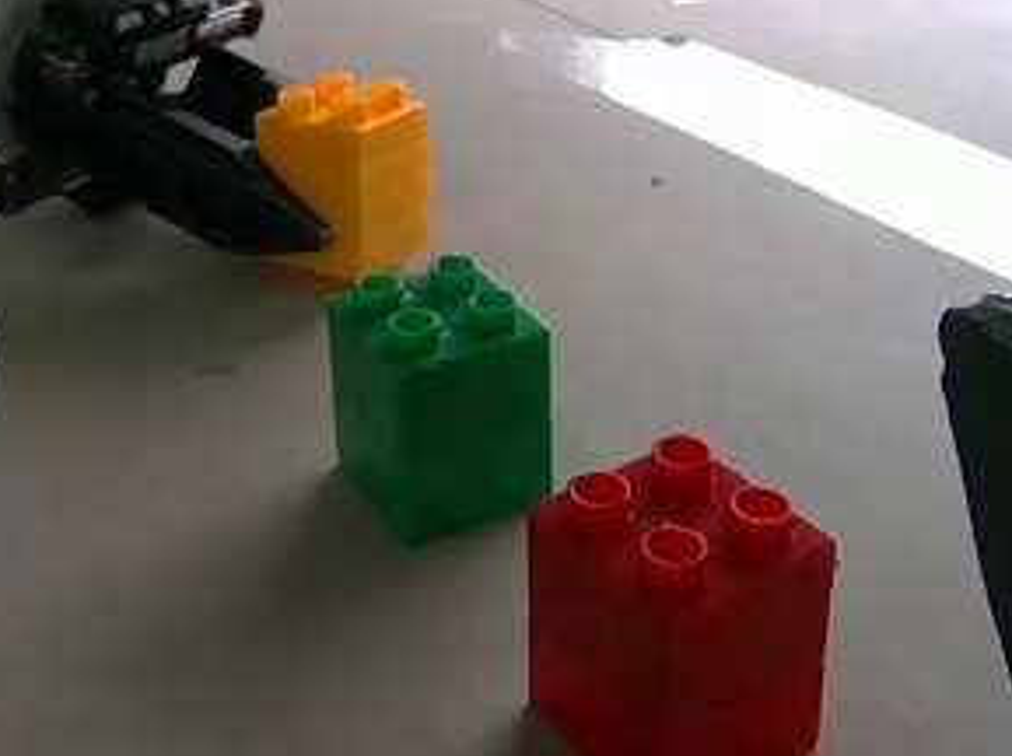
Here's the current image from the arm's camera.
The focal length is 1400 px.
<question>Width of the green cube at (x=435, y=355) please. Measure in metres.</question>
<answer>Roughly 0.039 m.</answer>
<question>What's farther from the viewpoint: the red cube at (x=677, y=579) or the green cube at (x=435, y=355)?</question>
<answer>Probably the green cube.</answer>
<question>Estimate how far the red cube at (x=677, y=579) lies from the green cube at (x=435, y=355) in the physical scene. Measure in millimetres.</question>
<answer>Close to 71 mm.</answer>
